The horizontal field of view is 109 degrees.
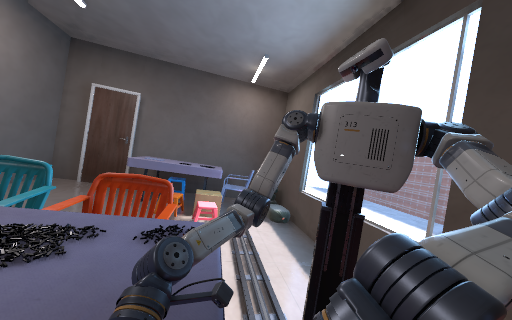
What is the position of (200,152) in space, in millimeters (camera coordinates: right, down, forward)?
(-1326, -179, 4385)

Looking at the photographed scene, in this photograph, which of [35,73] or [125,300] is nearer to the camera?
[125,300]

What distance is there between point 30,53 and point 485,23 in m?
5.627

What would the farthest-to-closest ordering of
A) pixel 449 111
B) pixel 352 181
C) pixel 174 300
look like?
1. pixel 449 111
2. pixel 352 181
3. pixel 174 300

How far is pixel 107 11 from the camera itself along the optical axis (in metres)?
2.778

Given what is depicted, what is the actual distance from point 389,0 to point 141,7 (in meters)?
3.100

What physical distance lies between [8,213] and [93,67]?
4602 millimetres

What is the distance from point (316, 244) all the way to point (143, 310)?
0.701 metres

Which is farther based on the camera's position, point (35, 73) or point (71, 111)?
point (71, 111)

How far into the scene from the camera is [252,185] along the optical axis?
1.955ft

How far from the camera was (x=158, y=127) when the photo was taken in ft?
13.659

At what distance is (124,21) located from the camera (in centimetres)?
295.1

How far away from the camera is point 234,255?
198.0 cm

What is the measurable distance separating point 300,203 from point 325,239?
102.18 inches

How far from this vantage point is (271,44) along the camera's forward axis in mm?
2921

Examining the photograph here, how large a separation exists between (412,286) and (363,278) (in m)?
0.036

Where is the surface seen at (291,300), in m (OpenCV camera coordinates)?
(0.283, 1.120, 1.463)

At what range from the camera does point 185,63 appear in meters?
4.085

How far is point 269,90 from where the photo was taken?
4683 mm

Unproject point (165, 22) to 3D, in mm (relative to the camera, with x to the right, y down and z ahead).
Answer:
(-1386, -2106, 2811)

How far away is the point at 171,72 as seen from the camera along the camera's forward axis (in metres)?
4.171

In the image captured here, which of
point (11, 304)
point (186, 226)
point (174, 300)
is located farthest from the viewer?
point (186, 226)

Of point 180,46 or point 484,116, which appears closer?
point 484,116
